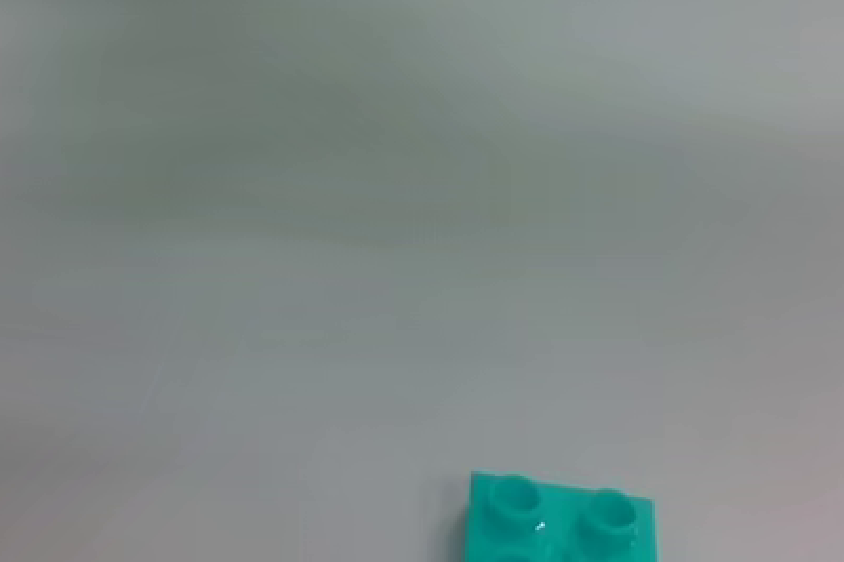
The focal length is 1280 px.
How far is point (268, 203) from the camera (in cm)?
31.2
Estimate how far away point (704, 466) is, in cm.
24.2
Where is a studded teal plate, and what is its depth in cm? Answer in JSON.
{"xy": [558, 552], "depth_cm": 21.7}
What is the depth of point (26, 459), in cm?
24.8
